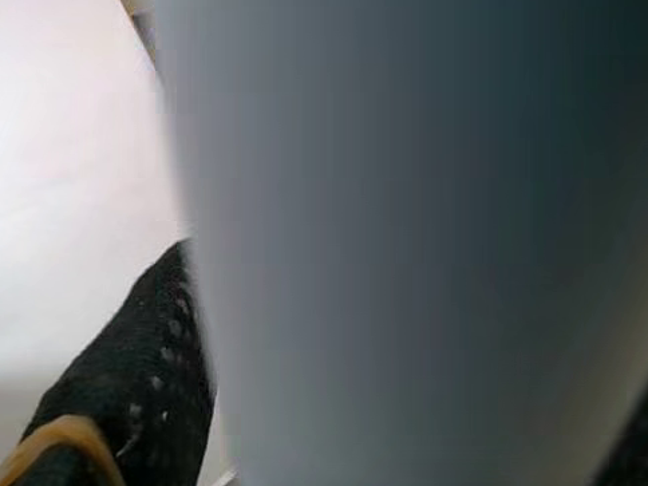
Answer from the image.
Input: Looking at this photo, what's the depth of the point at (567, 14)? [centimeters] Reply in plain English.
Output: In camera coordinates, the point at (567, 14) has a depth of 4.0 cm.
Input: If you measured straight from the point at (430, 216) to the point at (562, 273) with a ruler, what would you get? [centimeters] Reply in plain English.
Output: The distance separating the point at (430, 216) and the point at (562, 273) is roughly 1.4 cm.
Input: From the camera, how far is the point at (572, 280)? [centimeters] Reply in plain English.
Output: The distance from the camera to the point at (572, 280) is 5.1 cm.
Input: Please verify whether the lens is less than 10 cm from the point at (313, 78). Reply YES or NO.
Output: YES
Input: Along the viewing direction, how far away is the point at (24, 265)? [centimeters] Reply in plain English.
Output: From the viewpoint of this photo, the point at (24, 265) is 83.2 cm away.
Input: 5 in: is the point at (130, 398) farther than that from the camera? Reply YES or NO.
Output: NO
